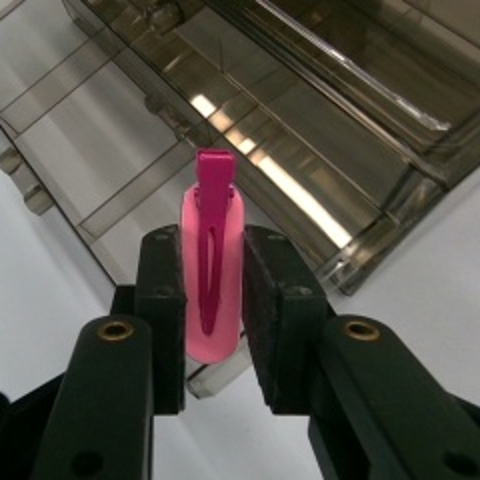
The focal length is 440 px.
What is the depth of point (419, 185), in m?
0.103
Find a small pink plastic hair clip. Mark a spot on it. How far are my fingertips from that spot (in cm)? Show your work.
Where the fingertips would meet: pixel (211, 265), depth ≈ 11.2 cm
Small pink plastic hair clip: pixel (213, 263), depth ≈ 10.2 cm
Ahead = object depth - fingertip depth = 10.2 - 11.2 = -1.0 cm
Right of the fingertips ≈ 0.0 cm
Down from the fingertips ≈ -0.1 cm
Distance = √(ahead² + right² + down²) = √((-1.0)² + 0.0² + (-0.1)²) = 1.0 cm
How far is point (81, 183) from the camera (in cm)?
23.2
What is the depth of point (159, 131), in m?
0.235
